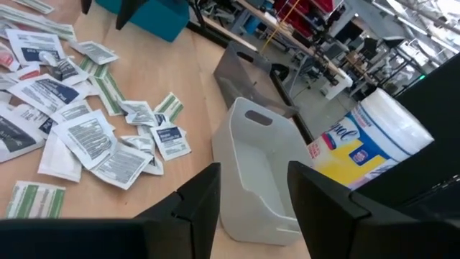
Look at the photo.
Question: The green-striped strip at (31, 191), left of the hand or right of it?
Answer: left

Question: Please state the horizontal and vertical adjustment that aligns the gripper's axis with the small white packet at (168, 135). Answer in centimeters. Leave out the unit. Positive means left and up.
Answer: (9.8, -6.3)

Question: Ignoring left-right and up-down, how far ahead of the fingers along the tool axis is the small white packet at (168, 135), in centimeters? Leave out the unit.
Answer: 20.3

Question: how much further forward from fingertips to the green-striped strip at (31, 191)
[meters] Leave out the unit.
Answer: 0.065

